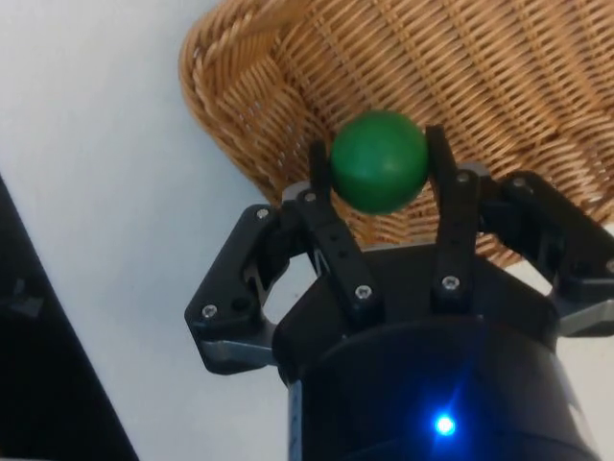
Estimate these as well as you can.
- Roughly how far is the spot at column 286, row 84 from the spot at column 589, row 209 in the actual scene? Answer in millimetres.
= 163
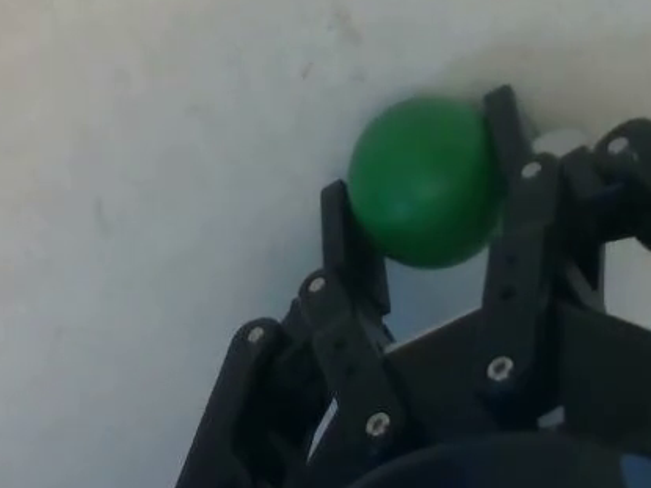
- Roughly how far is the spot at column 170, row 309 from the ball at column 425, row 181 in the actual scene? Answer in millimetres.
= 129
